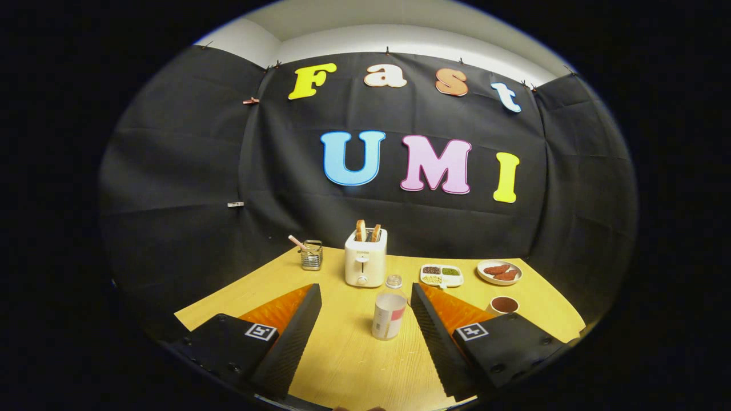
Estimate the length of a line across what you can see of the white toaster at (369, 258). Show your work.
Physical size ~ 12.8 cm
Opposite edges: (345, 258), (385, 258)
Apparent size = 385 - 345 = 40 px
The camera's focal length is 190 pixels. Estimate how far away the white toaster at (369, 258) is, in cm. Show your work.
Distance from the camera = focal length * physical size / apparent size = 190 * 12.8 / 40 = 60.8 cm
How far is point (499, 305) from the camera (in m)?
0.318
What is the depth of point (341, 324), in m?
0.392
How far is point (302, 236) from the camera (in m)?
0.964
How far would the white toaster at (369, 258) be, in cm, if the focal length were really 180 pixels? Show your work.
Distance from the camera = focal length * physical size / apparent size = 180 * 12.8 / 40 = 57.6 cm
